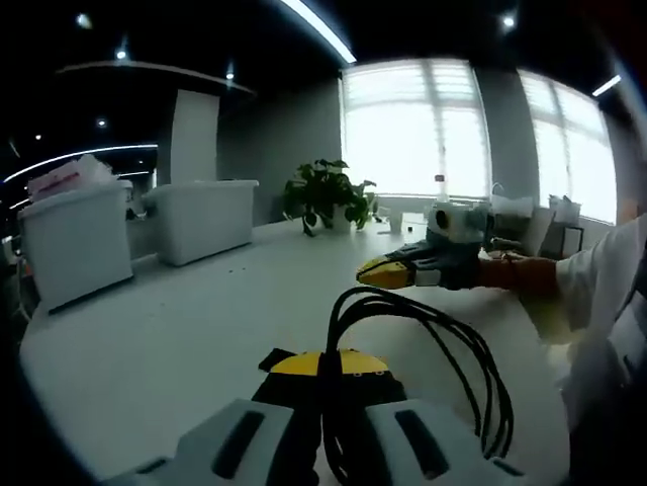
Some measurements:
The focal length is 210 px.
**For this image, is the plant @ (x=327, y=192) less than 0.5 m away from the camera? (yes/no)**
No

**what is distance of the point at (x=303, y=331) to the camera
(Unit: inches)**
10.0 in from the camera.

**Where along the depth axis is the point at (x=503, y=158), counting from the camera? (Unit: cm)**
Somewhere near 150.6 cm.

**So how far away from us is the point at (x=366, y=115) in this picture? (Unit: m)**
Its depth is about 2.192 m.

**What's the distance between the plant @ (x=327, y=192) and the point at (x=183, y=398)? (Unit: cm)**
81.5 cm

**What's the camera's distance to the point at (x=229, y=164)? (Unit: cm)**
It's 341.2 cm away.

